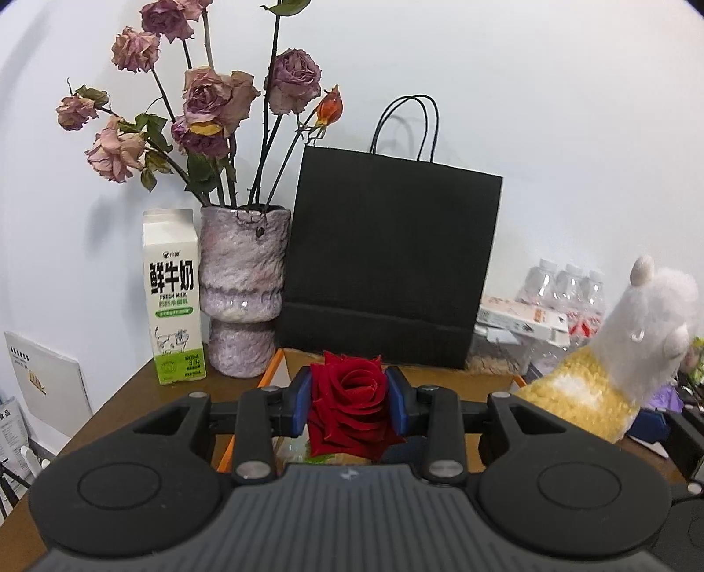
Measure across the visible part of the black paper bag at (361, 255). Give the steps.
Physical size: about 25.0 cm
Opposite edges: (288, 244), (486, 275)
Apparent size = sqrt((486 - 288)^2 + (275 - 244)^2) = 200 px
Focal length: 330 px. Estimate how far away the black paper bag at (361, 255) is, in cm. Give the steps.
Depth = focal length * physical size / apparent size = 330 * 25.0 / 200 = 41.2 cm
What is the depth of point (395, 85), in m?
0.432
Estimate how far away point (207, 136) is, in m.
0.279
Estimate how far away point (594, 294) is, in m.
0.486
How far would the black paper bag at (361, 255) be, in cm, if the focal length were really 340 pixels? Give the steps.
Depth = focal length * physical size / apparent size = 340 * 25.0 / 200 = 42.5 cm
